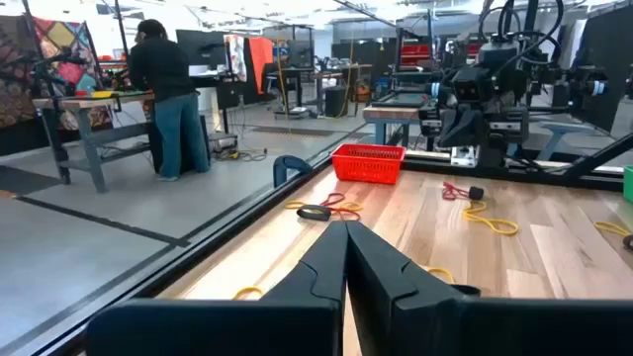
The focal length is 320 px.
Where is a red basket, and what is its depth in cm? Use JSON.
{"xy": [366, 162], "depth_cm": 66.0}
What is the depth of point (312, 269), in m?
0.070
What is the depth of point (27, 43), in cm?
341.3
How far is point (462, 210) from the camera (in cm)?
54.8
